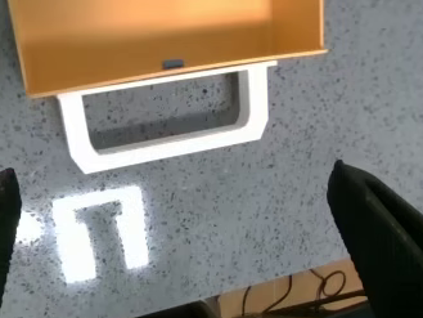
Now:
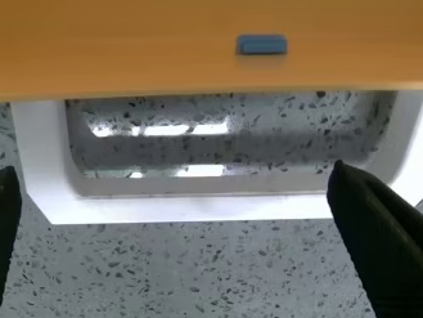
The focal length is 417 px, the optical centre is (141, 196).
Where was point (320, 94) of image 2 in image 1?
[205, 91]
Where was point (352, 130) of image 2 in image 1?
[226, 108]
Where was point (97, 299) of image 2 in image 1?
[106, 242]
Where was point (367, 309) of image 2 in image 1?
[266, 217]
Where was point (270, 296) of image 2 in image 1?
[209, 219]
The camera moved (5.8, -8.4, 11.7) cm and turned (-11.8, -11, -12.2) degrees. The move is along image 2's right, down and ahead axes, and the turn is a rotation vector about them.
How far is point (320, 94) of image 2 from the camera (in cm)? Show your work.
Match in image 1: (205, 91)
Lens distortion: small
Corrected for the turn = (205, 91) rotated by (11.8, 11, 12.2) degrees = (333, 12)
Disparity in y = 12 - 94 = -82 px
Pixels from centre = 12 - 196 = -184 px
Depth = (focal length · move down - pixels from centre · move ahead) / disparity = (417 · (-8.4) - (-184) · 11.7) / (-82) = (-3502.8 - (-2152.8)) / (-82) = -1350 / (-82) = 16.5 cm
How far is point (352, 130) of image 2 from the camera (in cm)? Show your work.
Match in image 1: (226, 108)
Lens distortion: small
Corrected for the turn = (226, 108) rotated by (11.8, 11, 12.2) degrees = (352, 36)
Disparity in y = 36 - 130 = -94 px
Pixels from centre = 36 - 196 = -160 px
Depth = (focal length · move down - pixels from centre · move ahead) / disparity = (417 · (-8.4) - (-160) · 11.7) / (-94) = (-3502.8 - (-1872)) / (-94) = -1630.8 / (-94) = 17.3 cm
